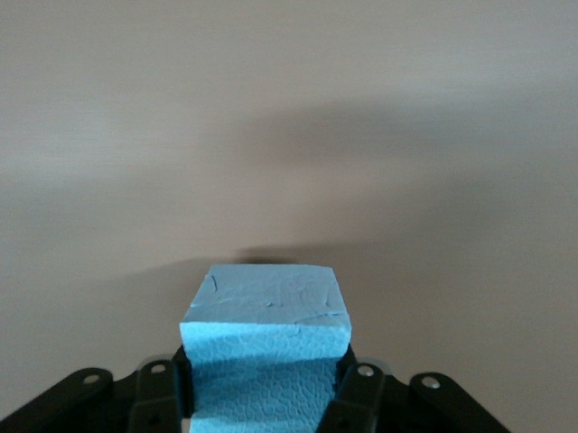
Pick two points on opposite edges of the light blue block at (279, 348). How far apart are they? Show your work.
Physical size ≈ 5.8 cm
Edges: (184, 348), (346, 348)
Apparent size = 346 - 184 = 162 px
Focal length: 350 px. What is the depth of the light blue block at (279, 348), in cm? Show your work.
Distance = focal length * physical size / apparent size = 350 * 5.8 / 162 = 12.5 cm
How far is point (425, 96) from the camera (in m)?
0.174
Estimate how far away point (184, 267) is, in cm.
18.3
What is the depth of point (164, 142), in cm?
16.9
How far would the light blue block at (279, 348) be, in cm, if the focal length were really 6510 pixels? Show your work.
Distance = focal length * physical size / apparent size = 6510 * 5.8 / 162 = 233.1 cm
